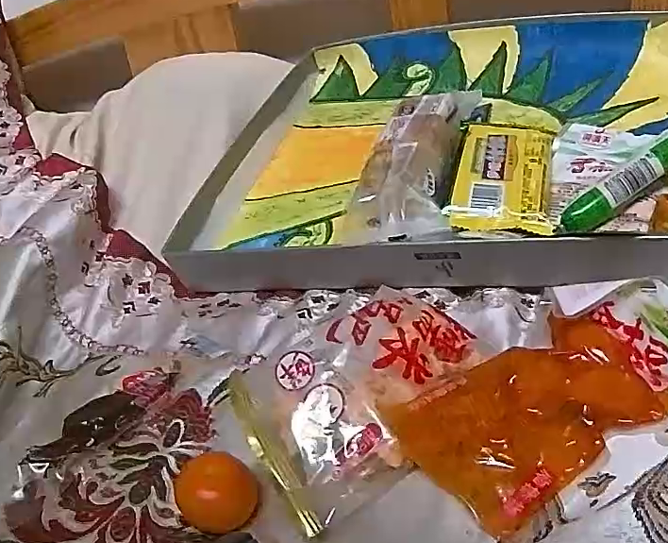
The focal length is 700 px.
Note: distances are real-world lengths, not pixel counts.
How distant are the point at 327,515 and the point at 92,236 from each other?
1.007 feet

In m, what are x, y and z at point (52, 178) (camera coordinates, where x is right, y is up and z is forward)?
(-0.214, 0.074, 0.500)

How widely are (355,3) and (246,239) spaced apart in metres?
0.234

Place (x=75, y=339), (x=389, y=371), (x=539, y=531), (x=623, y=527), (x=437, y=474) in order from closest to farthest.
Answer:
(x=623, y=527) < (x=539, y=531) < (x=437, y=474) < (x=389, y=371) < (x=75, y=339)

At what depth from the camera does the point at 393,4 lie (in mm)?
545

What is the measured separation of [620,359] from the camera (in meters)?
0.257

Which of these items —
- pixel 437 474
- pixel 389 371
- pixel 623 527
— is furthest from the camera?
pixel 389 371

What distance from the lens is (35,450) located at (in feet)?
1.068

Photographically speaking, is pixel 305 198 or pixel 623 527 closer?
pixel 623 527

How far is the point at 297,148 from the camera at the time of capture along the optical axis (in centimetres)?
52.8

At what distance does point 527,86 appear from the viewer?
480mm

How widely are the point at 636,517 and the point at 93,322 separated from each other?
35.0cm

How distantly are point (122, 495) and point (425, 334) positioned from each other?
0.503 feet

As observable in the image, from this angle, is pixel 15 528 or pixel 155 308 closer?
pixel 15 528

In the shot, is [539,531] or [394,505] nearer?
[539,531]

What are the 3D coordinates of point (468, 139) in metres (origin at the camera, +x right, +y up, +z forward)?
(0.077, 0.079, 0.410)

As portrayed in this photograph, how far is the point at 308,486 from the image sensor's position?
0.839 ft

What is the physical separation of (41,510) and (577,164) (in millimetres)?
341

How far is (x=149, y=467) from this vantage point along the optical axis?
0.308m

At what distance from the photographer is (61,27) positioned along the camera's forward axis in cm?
65.0

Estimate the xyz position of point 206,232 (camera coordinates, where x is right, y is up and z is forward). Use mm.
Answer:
(-86, 27, 468)

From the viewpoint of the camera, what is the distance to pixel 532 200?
1.143 feet
